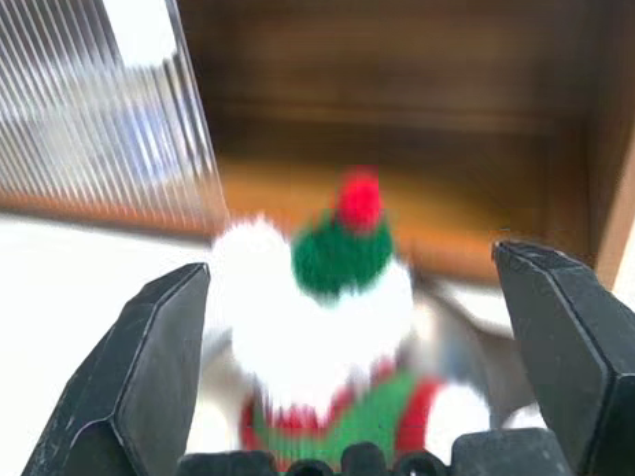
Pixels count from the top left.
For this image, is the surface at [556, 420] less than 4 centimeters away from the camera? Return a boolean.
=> False
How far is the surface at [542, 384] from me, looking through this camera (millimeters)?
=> About 89 millimeters.
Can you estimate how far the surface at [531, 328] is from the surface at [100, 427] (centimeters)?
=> About 7.0 centimeters.
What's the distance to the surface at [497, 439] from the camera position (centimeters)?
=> About 6.6 centimeters.
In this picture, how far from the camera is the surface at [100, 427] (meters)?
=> About 0.066 meters.
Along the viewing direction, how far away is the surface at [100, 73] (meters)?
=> About 0.373 meters.
